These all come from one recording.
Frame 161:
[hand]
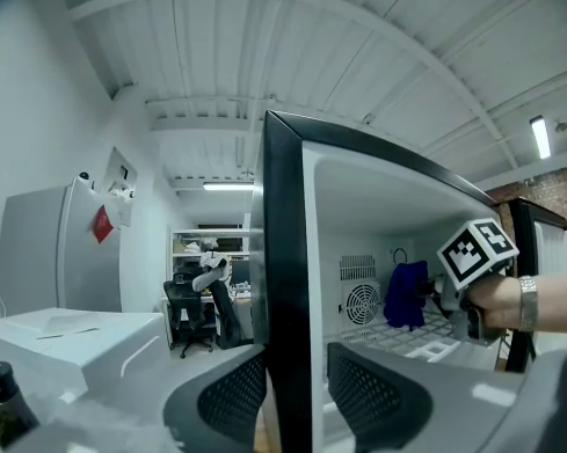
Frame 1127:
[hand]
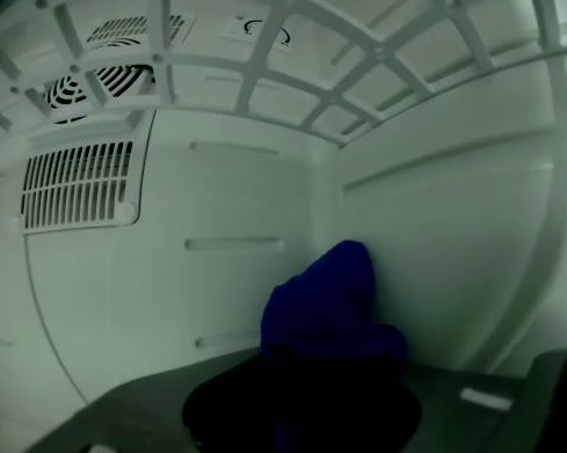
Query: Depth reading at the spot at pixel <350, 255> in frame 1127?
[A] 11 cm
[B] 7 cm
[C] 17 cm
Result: [A] 11 cm
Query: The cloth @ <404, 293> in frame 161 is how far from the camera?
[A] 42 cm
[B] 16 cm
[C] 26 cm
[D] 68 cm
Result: [C] 26 cm
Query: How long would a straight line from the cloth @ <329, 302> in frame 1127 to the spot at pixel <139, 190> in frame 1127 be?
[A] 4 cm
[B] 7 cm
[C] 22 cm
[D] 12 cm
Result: [D] 12 cm
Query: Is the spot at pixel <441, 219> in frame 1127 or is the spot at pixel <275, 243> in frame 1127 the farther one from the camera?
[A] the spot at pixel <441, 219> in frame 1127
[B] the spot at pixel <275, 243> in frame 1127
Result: [B] the spot at pixel <275, 243> in frame 1127
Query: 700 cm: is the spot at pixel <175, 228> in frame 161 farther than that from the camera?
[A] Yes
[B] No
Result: [B] No
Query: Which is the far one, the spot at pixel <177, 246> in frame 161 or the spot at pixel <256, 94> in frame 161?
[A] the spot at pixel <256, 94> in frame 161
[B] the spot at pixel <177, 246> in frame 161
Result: [B] the spot at pixel <177, 246> in frame 161
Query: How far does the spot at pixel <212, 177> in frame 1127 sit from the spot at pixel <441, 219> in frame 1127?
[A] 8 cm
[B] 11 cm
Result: [B] 11 cm
